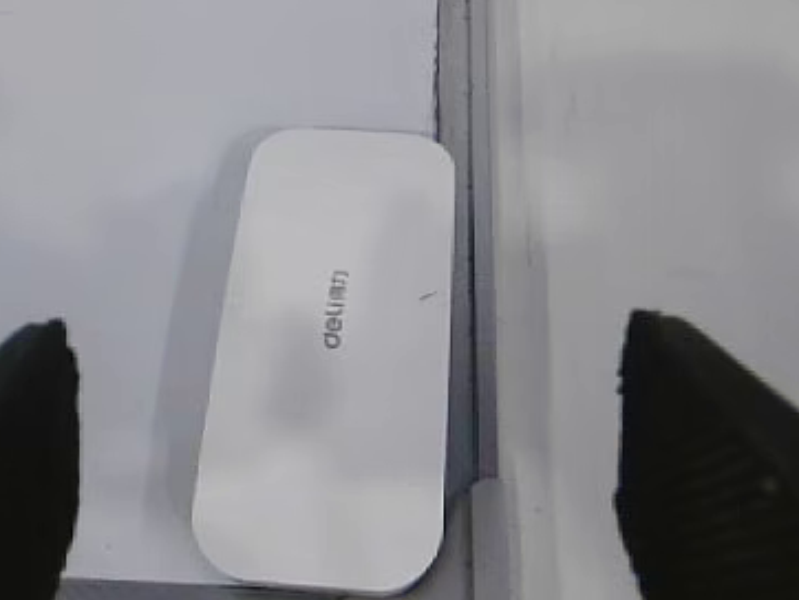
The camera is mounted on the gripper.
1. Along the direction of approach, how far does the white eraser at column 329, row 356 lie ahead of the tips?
13.4 centimetres
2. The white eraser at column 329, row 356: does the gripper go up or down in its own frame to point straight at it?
down
